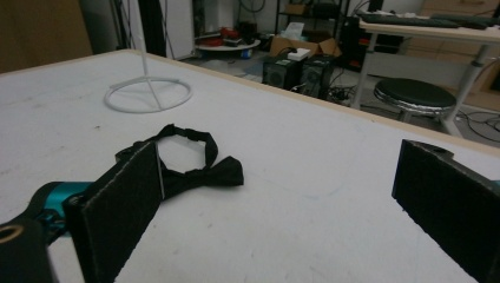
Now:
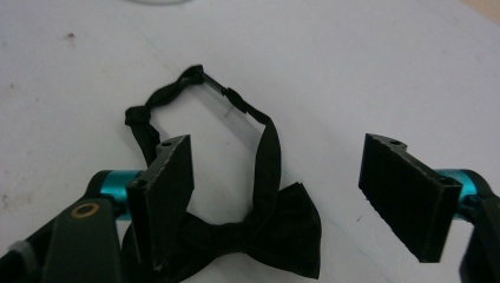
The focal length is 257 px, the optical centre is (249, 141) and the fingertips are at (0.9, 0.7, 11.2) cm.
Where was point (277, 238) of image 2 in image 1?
[219, 171]
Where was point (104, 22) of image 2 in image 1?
[117, 121]
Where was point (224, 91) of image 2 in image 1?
[185, 132]
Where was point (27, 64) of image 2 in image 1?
[72, 139]
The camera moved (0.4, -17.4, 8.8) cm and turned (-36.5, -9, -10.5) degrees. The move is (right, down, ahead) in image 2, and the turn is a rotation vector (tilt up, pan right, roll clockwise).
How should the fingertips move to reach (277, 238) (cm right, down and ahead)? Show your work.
Match in image 1: (219, 171)
Lens distortion: small
Without the rotation = (219, 171) rotated by (36.5, 9, 10.5) degrees = (271, -9)
Parallax in y = -9 − 238 = -247 px
Pixels from centre = -9 − 141 = -150 px
Depth = (focal length × move down − pixels from centre × move ahead) ÷ parallax = (257 × (-17.4) − (-150) × 8.8) ÷ (-247) = (-4471.8 − (-1320)) ÷ (-247) = -3151.8 ÷ (-247) = 12.8 cm
Right of the camera = (x − centre x) × depth ÷ focal length = (277 − 249) × 12.8 ÷ 257 = 1.4 cm
Down from the camera = (y − centre y) × depth ÷ focal length = (238 − 141) × 12.8 ÷ 257 = 4.8 cm
Offset = (right, down, depth) − fingertips = (1.4, 4.8, 12.8) − (0.9, 0.7, 11.2) = (0.5, 4.1, 1.6) cm
Is that point where the fingertips would close? no
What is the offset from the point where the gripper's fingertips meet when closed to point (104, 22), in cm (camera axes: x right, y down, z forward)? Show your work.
Match in image 1: (117, 121)
Lens distortion: small
Without the rotation = (117, 121) rotated by (36.5, 9, 10.5) degrees = (155, -102)
Parallax in y = -102 − 22 = -124 px
Pixels from centre = -102 − 141 = -243 px
Depth = (focal length × move down − pixels from centre × move ahead) ÷ parallax = (257 × (-17.4) − (-243) × 8.8) ÷ (-124) = (-4471.8 − (-2138.4)) ÷ (-124) = -2333.4 ÷ (-124) = 18.8 cm
Right of the camera = (x − centre x) × depth ÷ focal length = (104 − 249) × 18.8 ÷ 257 = -10.6 cm
Down from the camera = (y − centre y) × depth ÷ focal length = (22 − 141) × 18.8 ÷ 257 = -8.7 cm
Offset = (right, down, depth) − fingertips = (-10.6, -8.7, 18.8) − (0.9, 0.7, 11.2) = (-11.5, -9.4, 7.6) cm
Is that point where the fingertips would close? no
